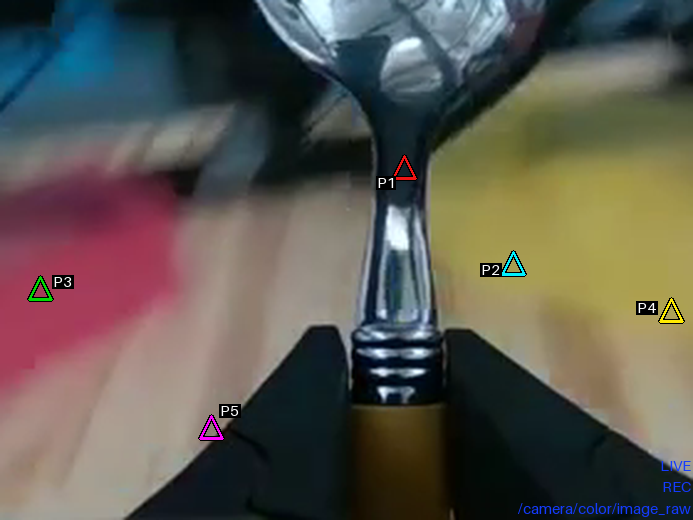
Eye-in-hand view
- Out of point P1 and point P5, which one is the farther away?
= point P5
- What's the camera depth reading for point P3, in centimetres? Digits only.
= 54.2
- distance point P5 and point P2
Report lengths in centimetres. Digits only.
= 22.0
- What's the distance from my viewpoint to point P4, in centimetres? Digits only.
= 47.5
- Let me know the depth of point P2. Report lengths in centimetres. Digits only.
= 53.3
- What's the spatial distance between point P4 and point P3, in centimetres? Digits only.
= 40.4
